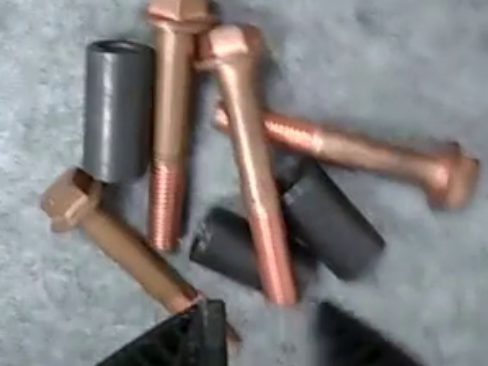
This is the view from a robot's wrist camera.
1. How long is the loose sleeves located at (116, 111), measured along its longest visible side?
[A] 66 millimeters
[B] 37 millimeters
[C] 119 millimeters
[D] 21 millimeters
[B] 37 millimeters
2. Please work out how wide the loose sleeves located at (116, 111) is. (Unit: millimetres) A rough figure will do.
17 millimeters
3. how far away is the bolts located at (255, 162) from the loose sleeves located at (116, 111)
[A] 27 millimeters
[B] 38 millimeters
[B] 38 millimeters
